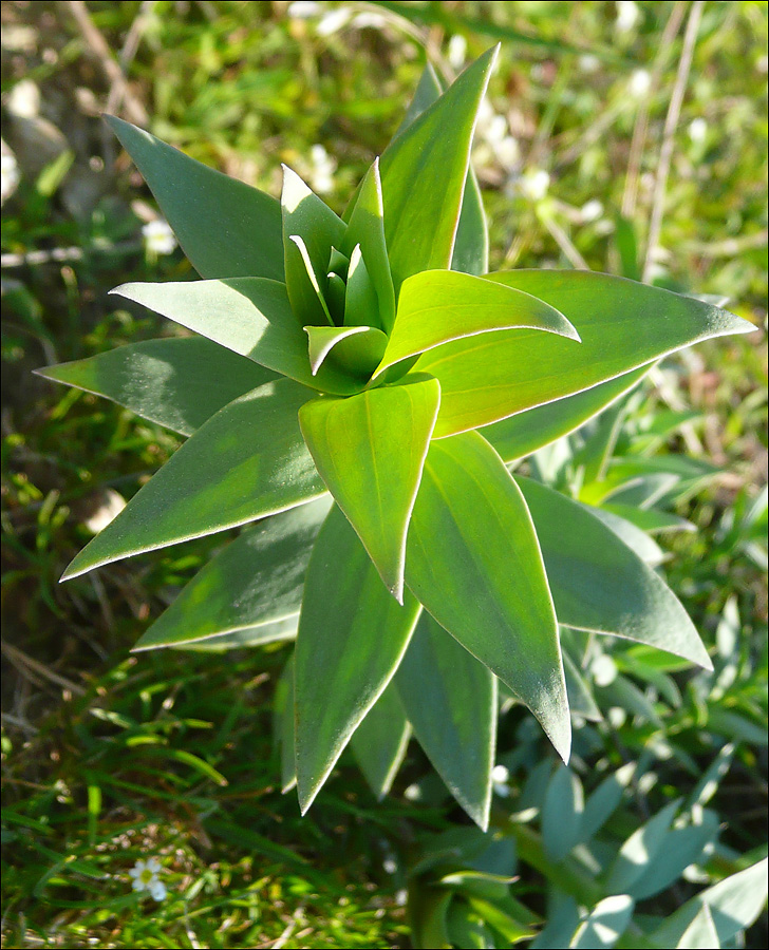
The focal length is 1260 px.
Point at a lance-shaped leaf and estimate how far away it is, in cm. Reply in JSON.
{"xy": [559, 362], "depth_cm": 17.4}
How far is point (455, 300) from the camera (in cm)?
16.3
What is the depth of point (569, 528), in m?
0.20
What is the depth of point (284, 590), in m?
0.20
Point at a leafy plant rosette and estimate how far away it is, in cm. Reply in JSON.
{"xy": [385, 451], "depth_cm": 16.5}
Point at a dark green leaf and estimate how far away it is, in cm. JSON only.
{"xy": [488, 575], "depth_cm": 17.6}
